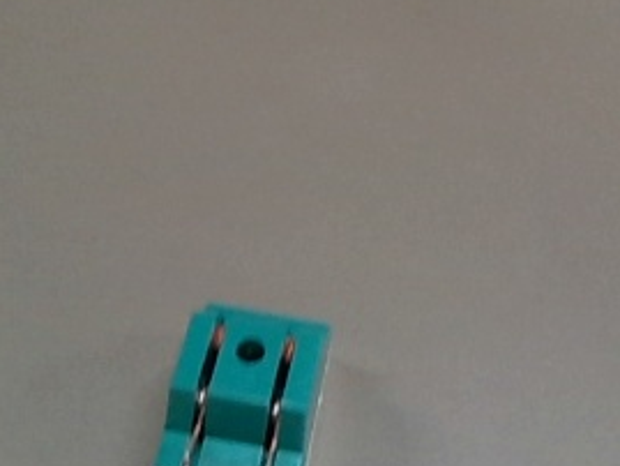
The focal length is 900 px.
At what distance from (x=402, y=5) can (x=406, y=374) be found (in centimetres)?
20.6

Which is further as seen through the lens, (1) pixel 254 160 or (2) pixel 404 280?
(1) pixel 254 160

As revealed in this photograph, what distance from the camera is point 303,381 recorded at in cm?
26.4

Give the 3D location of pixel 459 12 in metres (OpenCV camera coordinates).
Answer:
(0.075, -0.110, 0.442)

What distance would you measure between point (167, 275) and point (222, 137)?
74 millimetres

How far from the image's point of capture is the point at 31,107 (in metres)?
0.386

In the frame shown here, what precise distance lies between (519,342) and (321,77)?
155mm

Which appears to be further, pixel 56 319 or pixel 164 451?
pixel 56 319

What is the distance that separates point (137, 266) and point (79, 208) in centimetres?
3.6

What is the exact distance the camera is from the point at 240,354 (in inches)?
10.79

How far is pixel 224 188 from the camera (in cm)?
36.6

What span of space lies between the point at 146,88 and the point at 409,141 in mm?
117

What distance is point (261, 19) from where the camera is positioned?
43.0 cm

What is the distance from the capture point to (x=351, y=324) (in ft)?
1.081

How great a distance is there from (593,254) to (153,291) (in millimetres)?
174

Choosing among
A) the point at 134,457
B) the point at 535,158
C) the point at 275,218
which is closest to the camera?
the point at 134,457

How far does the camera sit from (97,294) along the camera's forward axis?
33.2cm

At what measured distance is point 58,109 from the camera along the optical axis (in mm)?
386

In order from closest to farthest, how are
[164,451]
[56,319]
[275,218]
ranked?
[164,451] < [56,319] < [275,218]

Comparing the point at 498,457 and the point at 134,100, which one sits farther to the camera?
the point at 134,100

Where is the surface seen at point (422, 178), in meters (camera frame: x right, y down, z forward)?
(0.048, -0.023, 0.375)

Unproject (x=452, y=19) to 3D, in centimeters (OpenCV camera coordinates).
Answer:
(7.1, -10.6, 43.9)

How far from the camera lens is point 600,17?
448mm
